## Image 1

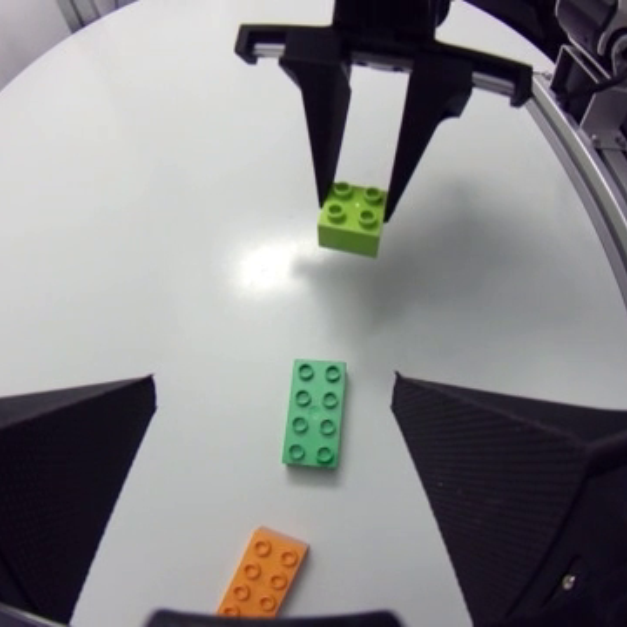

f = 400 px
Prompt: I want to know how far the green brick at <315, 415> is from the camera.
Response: Approximately 21.8 cm.

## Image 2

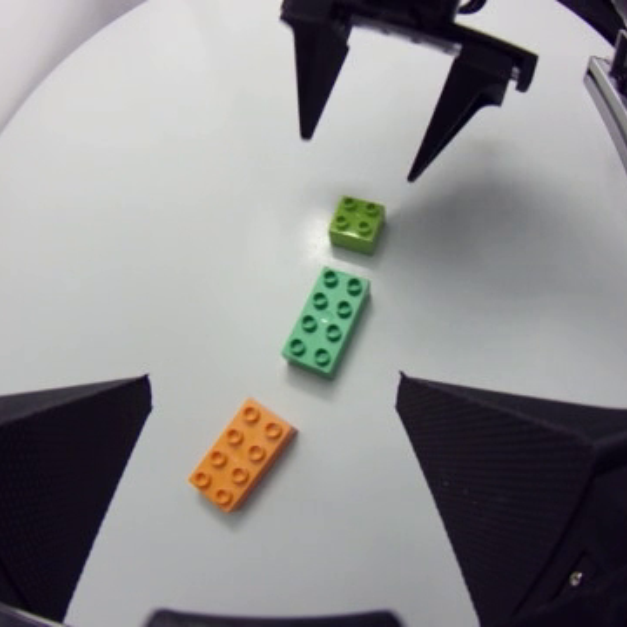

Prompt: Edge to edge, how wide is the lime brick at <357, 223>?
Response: 3.5 cm or so.

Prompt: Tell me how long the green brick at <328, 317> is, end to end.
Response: That's around 6.3 cm.

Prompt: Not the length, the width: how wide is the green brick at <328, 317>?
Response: Best guess: 3.4 cm.

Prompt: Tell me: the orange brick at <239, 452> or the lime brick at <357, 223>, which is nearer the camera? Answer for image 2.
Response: The orange brick is nearer.

